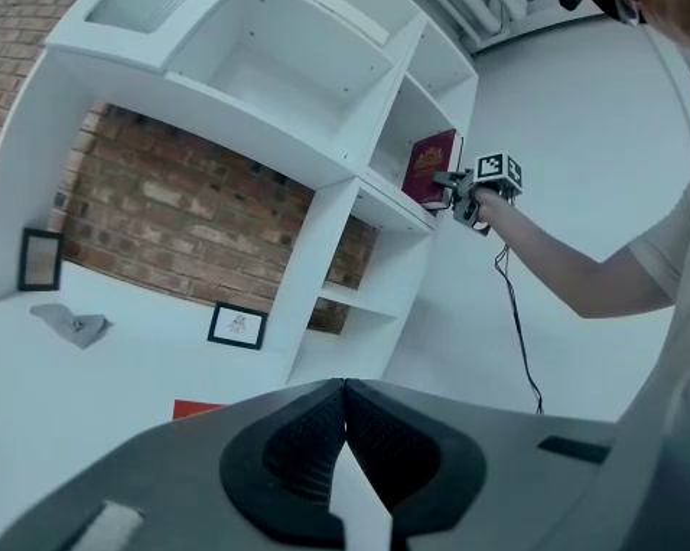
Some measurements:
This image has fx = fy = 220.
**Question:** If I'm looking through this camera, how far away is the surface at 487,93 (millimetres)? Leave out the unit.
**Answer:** 865

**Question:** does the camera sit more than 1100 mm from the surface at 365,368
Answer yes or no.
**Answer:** No

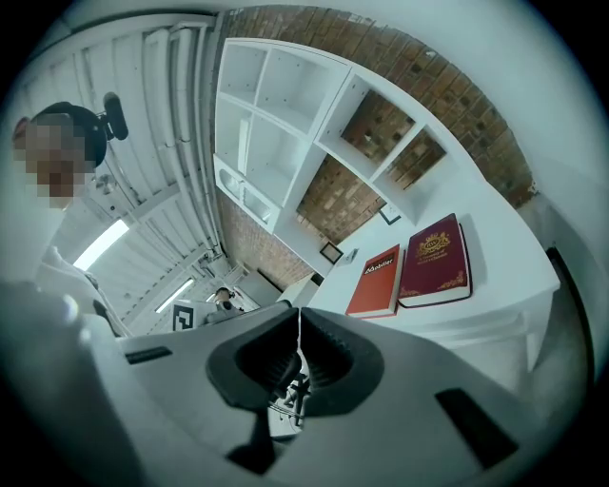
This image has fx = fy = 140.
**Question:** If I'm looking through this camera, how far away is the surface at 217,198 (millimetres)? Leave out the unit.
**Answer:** 2003

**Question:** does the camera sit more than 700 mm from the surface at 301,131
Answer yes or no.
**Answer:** No

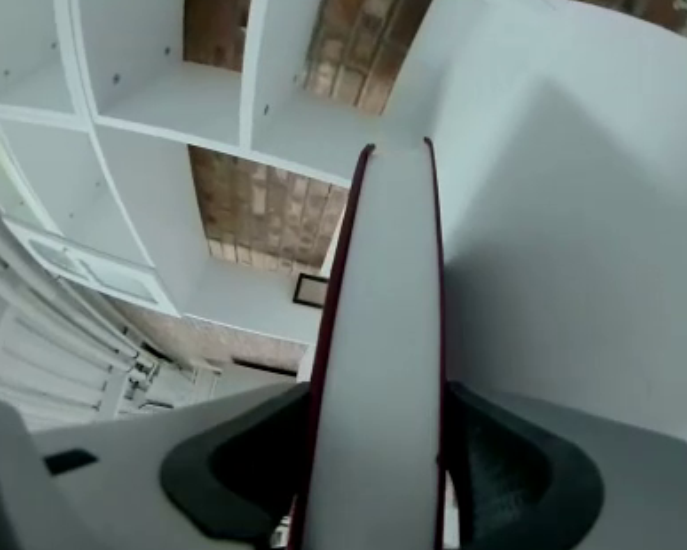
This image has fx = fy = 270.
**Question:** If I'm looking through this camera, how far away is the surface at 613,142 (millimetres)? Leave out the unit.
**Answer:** 93

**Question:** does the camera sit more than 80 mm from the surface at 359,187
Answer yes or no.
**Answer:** Yes

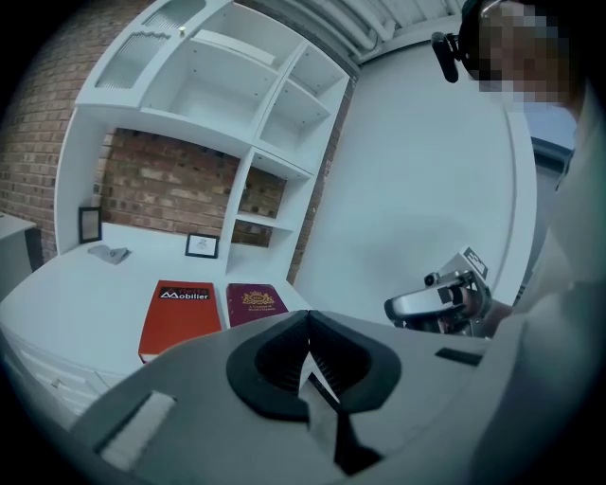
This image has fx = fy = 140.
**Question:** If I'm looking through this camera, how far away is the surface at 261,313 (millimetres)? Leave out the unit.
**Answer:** 352

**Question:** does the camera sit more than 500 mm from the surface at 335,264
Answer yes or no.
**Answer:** Yes

